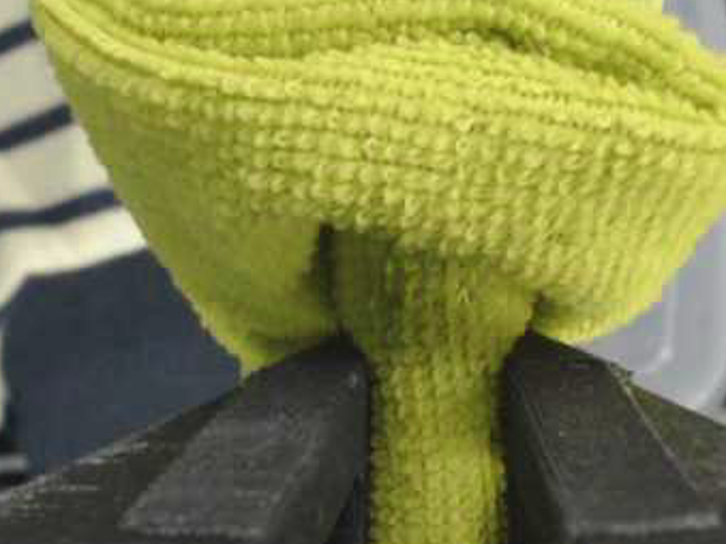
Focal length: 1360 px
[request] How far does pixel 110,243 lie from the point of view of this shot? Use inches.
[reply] 12.4 inches
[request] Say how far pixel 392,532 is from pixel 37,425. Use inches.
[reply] 8.3 inches
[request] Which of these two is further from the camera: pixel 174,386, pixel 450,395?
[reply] Pixel 174,386
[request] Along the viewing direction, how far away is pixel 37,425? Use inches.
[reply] 13.3 inches
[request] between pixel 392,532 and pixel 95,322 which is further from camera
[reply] Pixel 95,322
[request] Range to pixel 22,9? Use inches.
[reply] 11.9 inches
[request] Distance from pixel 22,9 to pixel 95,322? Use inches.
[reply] 2.9 inches
